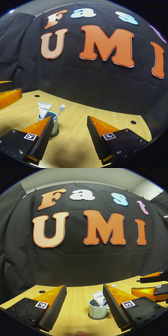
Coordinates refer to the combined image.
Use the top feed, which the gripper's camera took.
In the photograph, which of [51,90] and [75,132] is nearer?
[75,132]

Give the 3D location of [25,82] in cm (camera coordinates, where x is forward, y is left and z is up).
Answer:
(48.0, 48.1, 2.1)

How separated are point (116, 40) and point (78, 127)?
0.573m

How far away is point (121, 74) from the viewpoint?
1.332 feet

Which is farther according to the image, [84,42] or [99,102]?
[99,102]

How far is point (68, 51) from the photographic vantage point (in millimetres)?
460

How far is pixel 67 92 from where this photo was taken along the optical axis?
0.582 meters

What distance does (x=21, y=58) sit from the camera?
400 mm

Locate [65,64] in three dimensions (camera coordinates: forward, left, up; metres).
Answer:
(0.503, 0.123, 0.154)

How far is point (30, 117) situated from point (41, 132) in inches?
13.18

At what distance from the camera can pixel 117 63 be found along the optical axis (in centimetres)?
39.0

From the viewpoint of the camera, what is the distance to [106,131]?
83 millimetres

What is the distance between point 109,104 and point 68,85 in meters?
0.340

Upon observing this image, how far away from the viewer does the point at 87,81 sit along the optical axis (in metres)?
0.498

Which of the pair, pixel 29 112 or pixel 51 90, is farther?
pixel 51 90

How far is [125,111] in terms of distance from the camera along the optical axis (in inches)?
18.67

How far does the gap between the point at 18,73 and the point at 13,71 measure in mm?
60
